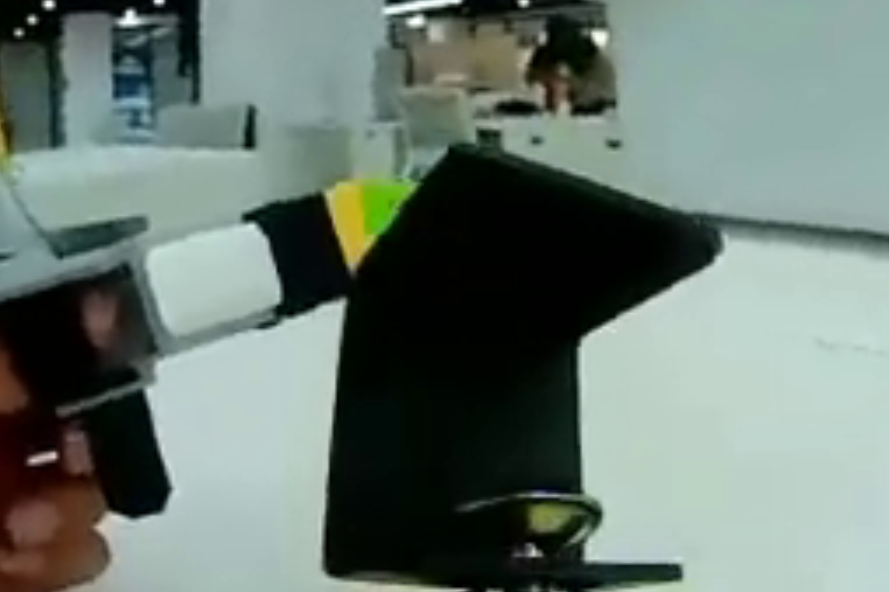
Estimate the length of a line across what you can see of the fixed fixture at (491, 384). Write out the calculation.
True span ≈ 4.8 cm
Edge pixels: (346, 301), (580, 435)
Apparent span = √((580 - 346)² + (435 - 301)²) = 270 px
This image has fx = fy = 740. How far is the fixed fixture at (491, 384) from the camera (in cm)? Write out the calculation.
Depth = focal length × true span / apparent span = 740 × 4.8 / 270 = 13.2 cm
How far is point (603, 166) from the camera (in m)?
2.735
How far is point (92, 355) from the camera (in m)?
0.134
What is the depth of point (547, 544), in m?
0.105
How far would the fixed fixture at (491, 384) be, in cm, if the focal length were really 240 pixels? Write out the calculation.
Depth = focal length × true span / apparent span = 240 × 4.8 / 270 = 4.3 cm
